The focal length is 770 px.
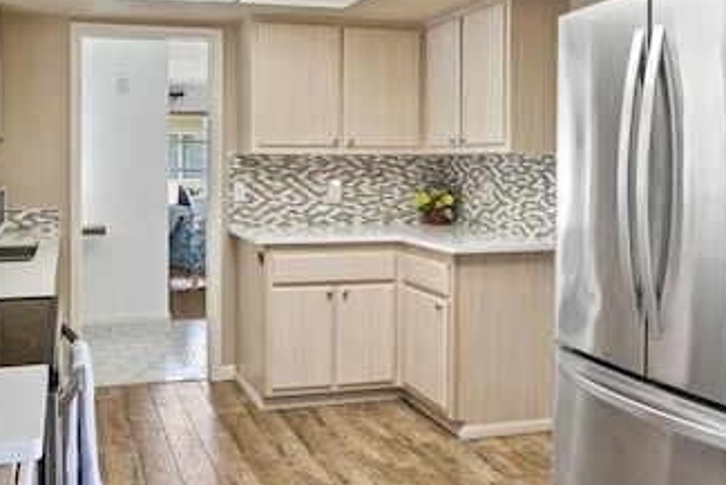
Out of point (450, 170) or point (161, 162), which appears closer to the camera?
point (450, 170)

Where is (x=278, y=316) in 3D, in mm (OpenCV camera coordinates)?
(-439, 369, 3913)

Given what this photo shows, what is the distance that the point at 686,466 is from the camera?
209cm

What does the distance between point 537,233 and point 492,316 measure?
59 centimetres

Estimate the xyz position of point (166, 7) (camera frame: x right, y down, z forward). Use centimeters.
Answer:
(-100, -120, 374)

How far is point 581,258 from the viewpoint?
2370 millimetres

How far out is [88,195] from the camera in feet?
18.9

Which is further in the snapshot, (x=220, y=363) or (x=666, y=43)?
(x=220, y=363)

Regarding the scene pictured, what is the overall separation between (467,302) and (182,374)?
185cm

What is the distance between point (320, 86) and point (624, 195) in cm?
229

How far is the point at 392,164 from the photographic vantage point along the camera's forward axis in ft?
15.5

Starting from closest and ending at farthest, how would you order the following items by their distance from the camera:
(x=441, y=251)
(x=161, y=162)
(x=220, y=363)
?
(x=441, y=251) → (x=220, y=363) → (x=161, y=162)

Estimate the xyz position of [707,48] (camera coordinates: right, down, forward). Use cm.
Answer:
(80, -46, 193)

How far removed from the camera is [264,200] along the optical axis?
443 centimetres

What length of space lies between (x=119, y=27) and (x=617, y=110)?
283cm

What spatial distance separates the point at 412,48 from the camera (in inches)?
172

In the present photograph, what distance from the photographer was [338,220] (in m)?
4.61

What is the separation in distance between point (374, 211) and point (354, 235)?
609 millimetres

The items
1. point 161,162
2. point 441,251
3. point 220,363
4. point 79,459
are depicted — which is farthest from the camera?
point 161,162

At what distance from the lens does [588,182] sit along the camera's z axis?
2.33 m

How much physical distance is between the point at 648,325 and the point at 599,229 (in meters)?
0.29

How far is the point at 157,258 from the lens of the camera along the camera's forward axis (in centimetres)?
596

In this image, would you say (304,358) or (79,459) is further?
(304,358)
